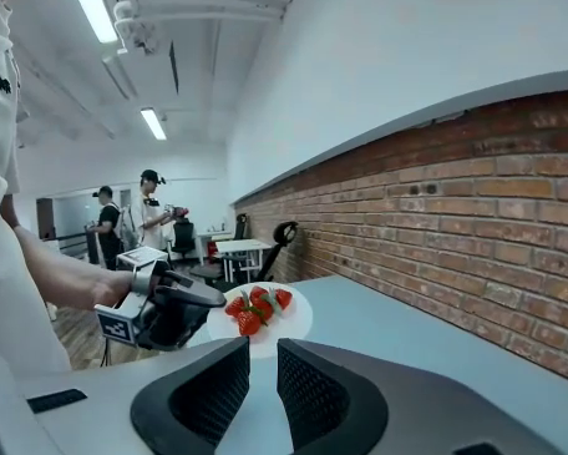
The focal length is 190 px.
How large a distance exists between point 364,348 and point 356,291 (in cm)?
40.3

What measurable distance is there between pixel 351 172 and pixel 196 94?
117.84 inches

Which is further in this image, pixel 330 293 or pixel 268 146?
pixel 268 146

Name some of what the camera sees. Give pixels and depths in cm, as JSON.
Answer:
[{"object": "plate", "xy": [292, 317], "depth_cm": 26.0}]

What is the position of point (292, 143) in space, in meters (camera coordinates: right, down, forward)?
(0.062, -0.567, 1.248)

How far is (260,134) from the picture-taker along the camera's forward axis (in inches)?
72.90

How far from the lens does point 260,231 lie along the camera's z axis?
250.3 cm

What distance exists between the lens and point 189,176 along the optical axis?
4.160m

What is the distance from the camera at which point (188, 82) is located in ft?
7.336

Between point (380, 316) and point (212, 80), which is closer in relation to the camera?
point (380, 316)

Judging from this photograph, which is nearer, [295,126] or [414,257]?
[414,257]

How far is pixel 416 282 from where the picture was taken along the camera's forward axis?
0.629m

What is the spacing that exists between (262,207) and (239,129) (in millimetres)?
1432

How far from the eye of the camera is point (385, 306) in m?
0.663

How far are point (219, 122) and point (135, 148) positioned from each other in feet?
7.328

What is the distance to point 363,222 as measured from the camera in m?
0.898

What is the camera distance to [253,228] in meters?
2.857

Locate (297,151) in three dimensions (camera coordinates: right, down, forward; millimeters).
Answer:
(89, -487, 1186)
